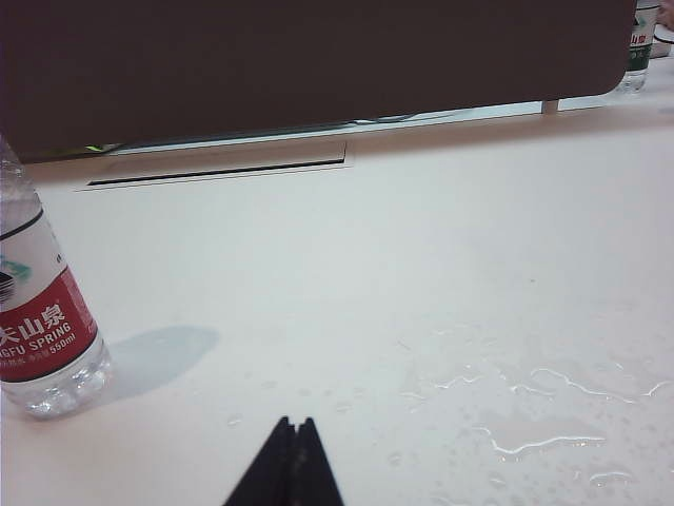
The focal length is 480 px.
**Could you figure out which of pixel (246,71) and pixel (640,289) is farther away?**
pixel (246,71)

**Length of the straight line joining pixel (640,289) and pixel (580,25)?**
18.7 inches

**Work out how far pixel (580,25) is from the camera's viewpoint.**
26.3 inches

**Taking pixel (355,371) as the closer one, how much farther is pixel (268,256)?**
5.7 inches

